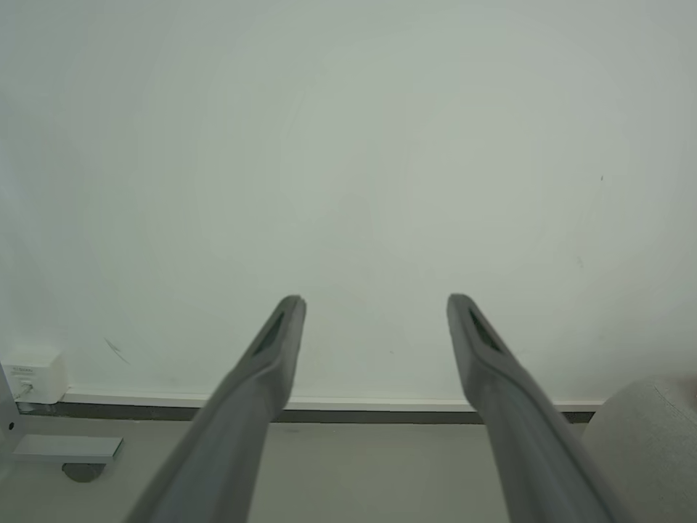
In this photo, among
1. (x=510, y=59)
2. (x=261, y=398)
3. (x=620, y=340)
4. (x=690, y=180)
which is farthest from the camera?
(x=620, y=340)

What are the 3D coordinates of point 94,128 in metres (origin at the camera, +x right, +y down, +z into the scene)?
(-0.385, -0.202, 0.551)

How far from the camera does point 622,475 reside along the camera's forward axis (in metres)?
0.485

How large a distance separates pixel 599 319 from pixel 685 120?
417 mm

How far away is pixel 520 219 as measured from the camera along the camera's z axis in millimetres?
642

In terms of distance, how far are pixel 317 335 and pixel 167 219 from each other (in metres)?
0.339

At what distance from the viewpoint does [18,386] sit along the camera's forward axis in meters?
0.642

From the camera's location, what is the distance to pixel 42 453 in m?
0.572

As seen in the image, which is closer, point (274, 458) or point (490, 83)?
point (490, 83)

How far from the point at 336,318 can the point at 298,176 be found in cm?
27.7

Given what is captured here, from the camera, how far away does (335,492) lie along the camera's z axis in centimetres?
64.3

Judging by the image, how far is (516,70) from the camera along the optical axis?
550mm

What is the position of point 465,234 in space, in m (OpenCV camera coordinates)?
(0.219, -0.051, 0.646)

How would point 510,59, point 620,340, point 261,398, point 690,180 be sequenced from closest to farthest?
point 261,398
point 510,59
point 690,180
point 620,340

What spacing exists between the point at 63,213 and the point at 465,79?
0.686 m

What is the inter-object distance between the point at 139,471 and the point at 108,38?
2.348 ft

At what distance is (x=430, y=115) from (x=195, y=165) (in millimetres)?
385

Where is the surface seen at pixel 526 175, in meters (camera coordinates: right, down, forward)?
(0.317, -0.153, 0.613)

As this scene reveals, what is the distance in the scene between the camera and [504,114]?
0.574 meters

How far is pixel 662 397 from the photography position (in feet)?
1.585

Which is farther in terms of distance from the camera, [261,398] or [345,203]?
[345,203]

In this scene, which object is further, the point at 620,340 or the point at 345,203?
the point at 620,340

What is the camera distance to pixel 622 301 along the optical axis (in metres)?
0.722
